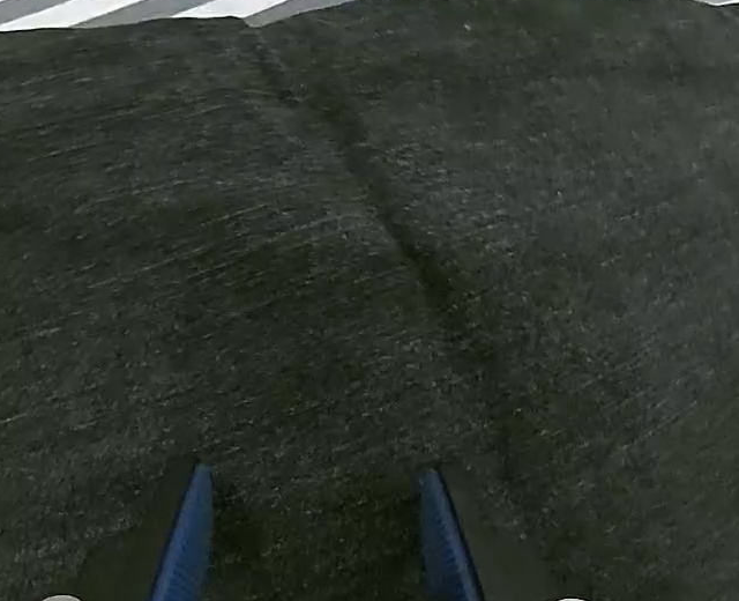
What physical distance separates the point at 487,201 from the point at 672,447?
0.216ft

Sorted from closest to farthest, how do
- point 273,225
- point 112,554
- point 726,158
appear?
point 112,554 < point 273,225 < point 726,158

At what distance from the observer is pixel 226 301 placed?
13.0 cm

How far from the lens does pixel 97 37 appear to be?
0.155 metres

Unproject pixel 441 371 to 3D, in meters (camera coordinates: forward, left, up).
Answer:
(0.132, -0.014, -0.013)

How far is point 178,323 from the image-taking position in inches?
4.94

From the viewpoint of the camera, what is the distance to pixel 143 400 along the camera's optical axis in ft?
0.386

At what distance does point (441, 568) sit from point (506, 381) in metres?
0.047

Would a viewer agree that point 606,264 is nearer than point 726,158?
Yes

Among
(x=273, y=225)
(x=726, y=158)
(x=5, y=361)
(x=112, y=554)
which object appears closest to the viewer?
(x=112, y=554)

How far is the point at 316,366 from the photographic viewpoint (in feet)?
0.418

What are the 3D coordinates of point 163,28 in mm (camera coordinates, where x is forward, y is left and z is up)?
(160, 50, 67)

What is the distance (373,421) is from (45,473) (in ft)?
0.190

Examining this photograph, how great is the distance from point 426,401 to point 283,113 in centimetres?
7.1

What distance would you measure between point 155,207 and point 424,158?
2.32 inches

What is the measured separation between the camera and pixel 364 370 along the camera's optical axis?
129 millimetres

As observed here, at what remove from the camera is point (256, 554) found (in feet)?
0.365

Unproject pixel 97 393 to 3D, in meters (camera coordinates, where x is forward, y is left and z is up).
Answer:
(0.116, 0.047, -0.016)

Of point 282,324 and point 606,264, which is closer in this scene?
point 282,324

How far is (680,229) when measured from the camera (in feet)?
0.538

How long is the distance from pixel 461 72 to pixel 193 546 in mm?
128

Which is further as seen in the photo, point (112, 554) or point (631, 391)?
point (631, 391)

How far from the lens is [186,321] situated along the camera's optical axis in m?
0.126
